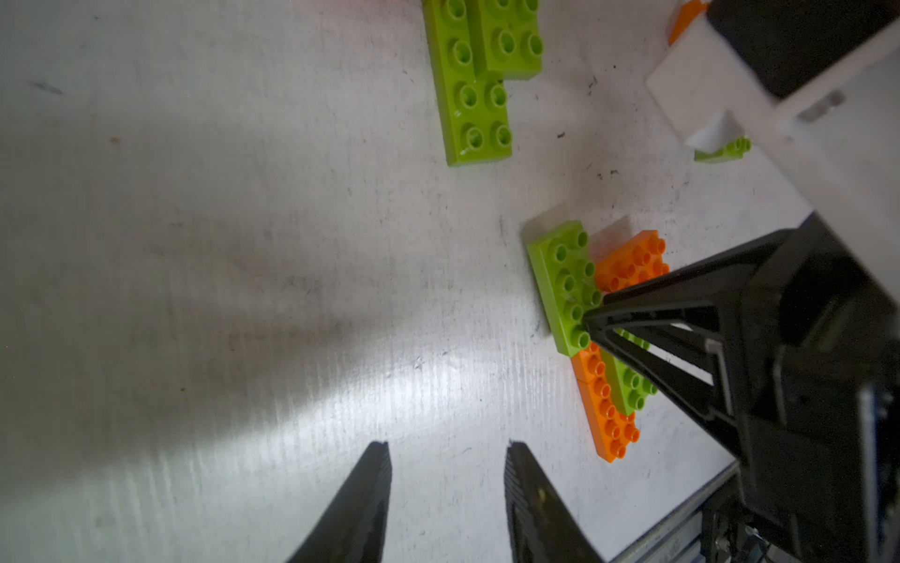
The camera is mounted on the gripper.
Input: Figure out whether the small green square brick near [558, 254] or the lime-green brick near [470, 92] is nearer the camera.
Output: Should be the lime-green brick.
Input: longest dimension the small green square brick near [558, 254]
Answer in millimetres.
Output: Best guess, 63 millimeters.
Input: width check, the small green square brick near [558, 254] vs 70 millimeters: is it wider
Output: nope
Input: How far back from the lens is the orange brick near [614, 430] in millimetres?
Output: Around 204 millimeters.
